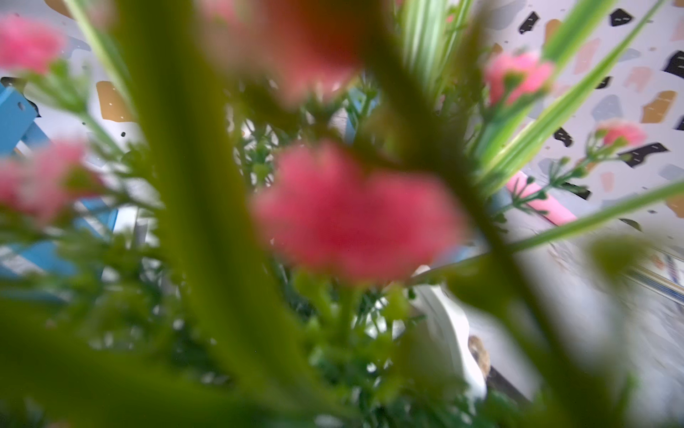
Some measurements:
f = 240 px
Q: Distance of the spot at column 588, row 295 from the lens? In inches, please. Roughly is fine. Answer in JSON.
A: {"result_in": 11}
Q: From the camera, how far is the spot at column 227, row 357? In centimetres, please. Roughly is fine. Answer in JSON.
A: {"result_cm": 4}
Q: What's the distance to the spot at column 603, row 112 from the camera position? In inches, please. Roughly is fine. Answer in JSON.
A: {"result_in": 15}
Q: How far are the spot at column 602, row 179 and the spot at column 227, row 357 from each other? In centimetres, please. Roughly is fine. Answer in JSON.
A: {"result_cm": 60}
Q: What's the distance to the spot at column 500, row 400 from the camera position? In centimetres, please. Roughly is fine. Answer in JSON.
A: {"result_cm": 11}
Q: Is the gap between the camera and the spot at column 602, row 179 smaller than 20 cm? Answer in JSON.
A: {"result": false}
